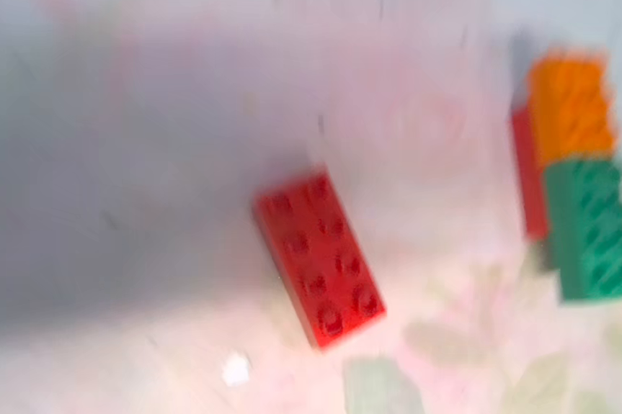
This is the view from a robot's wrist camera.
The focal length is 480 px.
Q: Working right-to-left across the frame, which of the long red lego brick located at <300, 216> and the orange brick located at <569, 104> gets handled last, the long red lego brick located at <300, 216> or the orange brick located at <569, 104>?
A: The long red lego brick
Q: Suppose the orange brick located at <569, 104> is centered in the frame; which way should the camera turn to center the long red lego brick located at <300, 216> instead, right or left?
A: Left
